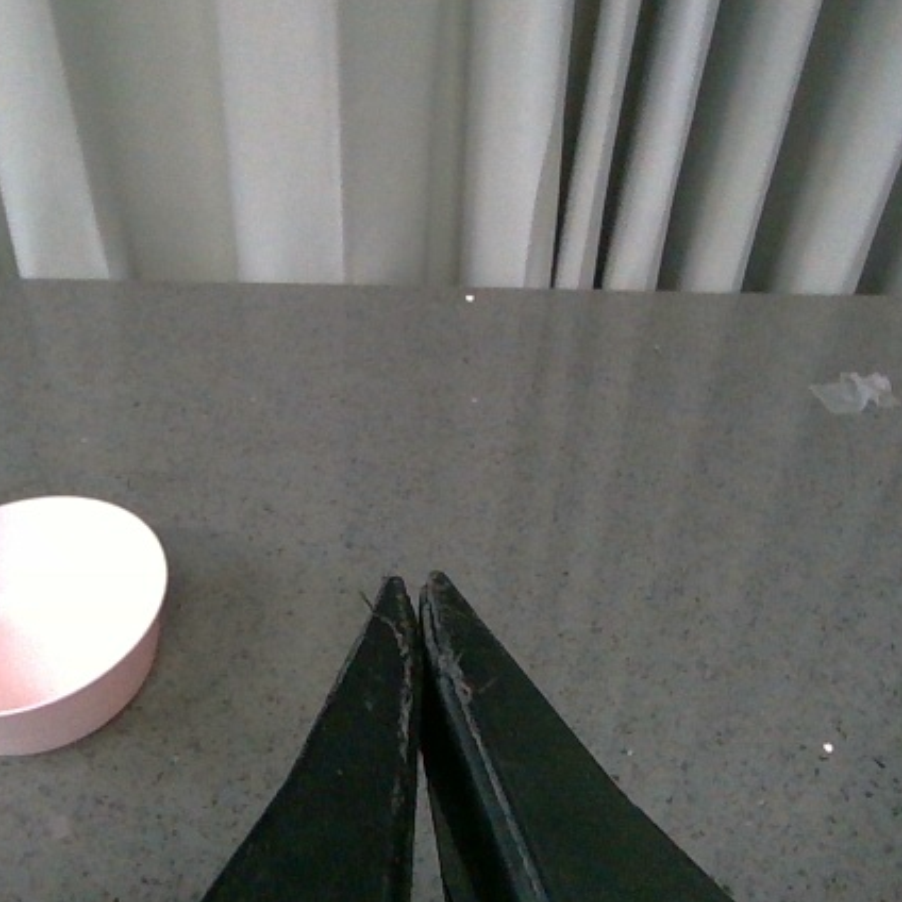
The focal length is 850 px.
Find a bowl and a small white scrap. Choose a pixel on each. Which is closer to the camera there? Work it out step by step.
Bowl: pixel (13, 630), depth: about 38.9 cm
Small white scrap: pixel (854, 392), depth: about 57.0 cm
Compare the depths: 38.9 < 57.0
Closer: bowl
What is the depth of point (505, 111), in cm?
60.8
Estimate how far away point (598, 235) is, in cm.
67.0
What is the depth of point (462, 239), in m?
0.692
